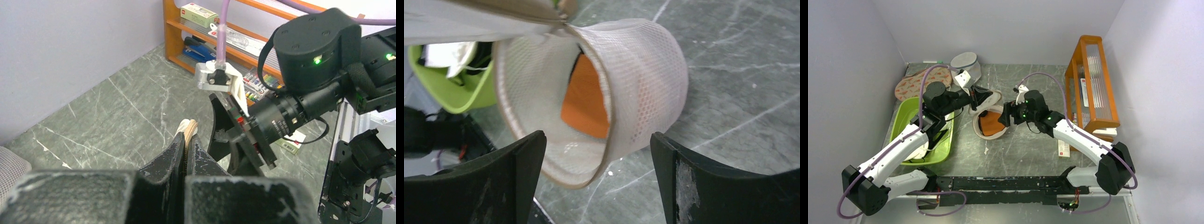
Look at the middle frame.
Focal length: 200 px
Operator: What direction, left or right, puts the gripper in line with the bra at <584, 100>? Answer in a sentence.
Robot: To line up with the bra at <584, 100>, the gripper must shift left.
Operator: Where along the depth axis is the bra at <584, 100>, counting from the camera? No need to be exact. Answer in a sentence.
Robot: The distance between the camera and the bra at <584, 100> comes out to 0.26 m.
